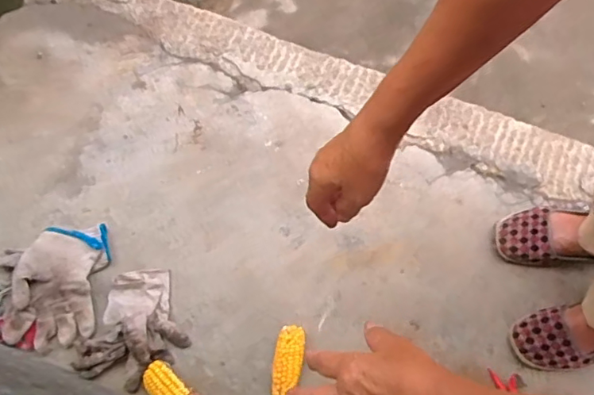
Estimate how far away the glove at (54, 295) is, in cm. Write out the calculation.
Edges: (46, 227), (46, 349)
True size ~ 17.9 cm
Size in the image = 349 - 227 = 122 px
Focal length ~ 520 px
Depth = focal length * true size / size in the image = 520 * 17.9 / 122 = 76.3 cm
